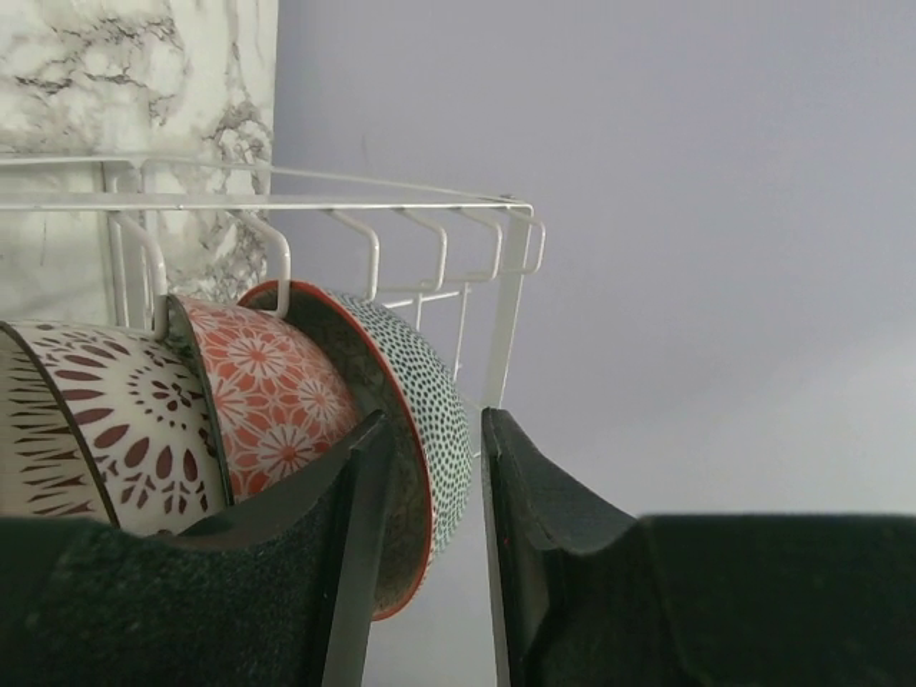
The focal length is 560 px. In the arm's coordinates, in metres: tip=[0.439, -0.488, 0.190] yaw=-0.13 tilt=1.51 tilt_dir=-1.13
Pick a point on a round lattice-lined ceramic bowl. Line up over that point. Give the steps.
Round lattice-lined ceramic bowl: at (390, 365)
Where the gripper would land: (418, 419)
Offset right in the picture ≈ 0.011 m, after correcting for the viewing angle (in raw pixels, the point is left of the landing spot)
Offset up in the picture ≈ -0.010 m, after correcting for the viewing angle (in raw pixels, the point is above the landing spot)
Picture right, in the arm's axes = (cos(yaw), sin(yaw)) = (cos(-0.13), sin(-0.13)) = (0.992, -0.130)
Picture up, in the arm's axes = (-sin(yaw), cos(yaw)) = (0.130, 0.992)
Move = offset right × picture right + offset up × picture up = 0.011 × (0.992, -0.130) + (-0.010) × (0.130, 0.992) = (0.010, -0.011) m
New position = tip + move = (0.439, -0.488) + (0.010, -0.011) = (0.449, -0.499) m
Length of the move = √(0.010² + (-0.011)²) = 0.015 m
Lined up before moving (within 0.02 m)? 0.015 < 0.02, so yes
